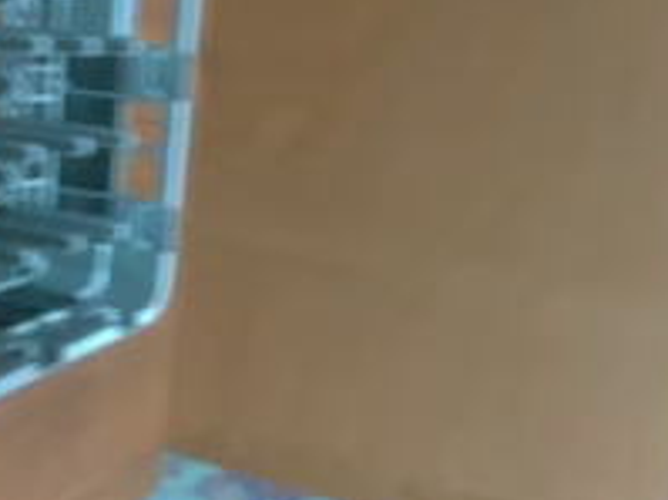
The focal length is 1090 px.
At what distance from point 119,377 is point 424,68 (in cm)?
35.0

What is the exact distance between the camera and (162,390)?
0.979 metres

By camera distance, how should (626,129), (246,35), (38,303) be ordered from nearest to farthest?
(38,303)
(626,129)
(246,35)

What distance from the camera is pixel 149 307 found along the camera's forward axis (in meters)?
0.663

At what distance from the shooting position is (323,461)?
38.09 inches

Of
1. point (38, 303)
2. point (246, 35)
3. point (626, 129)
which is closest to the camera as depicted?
point (38, 303)

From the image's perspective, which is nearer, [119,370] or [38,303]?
[38,303]

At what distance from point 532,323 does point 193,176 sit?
0.310 metres

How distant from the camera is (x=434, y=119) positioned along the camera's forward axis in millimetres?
907

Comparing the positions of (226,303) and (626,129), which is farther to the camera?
(226,303)

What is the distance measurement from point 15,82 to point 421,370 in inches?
17.90

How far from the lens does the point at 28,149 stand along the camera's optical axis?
61.1 centimetres

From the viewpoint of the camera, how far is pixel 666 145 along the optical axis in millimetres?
861

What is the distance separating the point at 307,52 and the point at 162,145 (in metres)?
0.303

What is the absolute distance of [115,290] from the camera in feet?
2.201

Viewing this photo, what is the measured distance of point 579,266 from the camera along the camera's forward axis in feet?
2.913

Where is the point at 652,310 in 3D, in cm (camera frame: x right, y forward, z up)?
(23.1, 87.6, -4.6)

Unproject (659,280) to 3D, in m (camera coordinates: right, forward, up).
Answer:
(0.235, 0.873, -0.023)

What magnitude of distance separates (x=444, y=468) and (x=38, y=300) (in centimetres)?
42.4

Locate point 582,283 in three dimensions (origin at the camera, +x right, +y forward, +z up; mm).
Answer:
(184, 889, -26)

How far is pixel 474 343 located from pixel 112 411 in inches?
11.75

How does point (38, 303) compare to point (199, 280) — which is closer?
point (38, 303)

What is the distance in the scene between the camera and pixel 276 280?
0.960 meters
